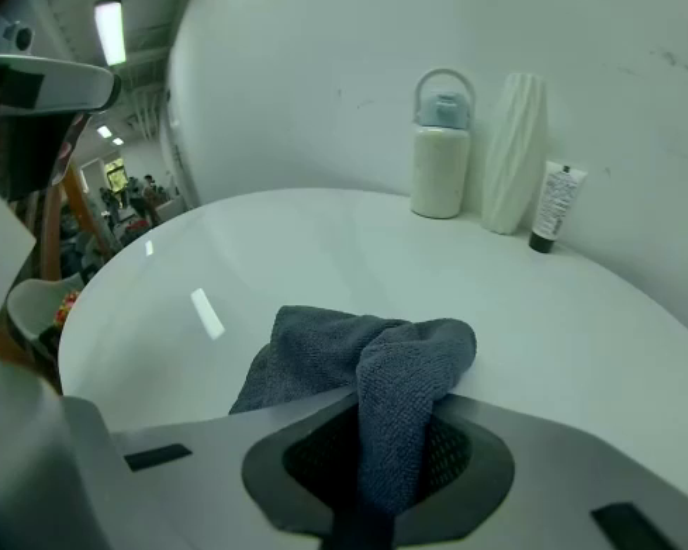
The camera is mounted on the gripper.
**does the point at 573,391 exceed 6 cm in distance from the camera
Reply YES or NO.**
YES

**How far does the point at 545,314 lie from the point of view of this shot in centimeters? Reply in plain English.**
Around 13.6 cm.

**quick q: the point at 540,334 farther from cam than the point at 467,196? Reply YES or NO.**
NO

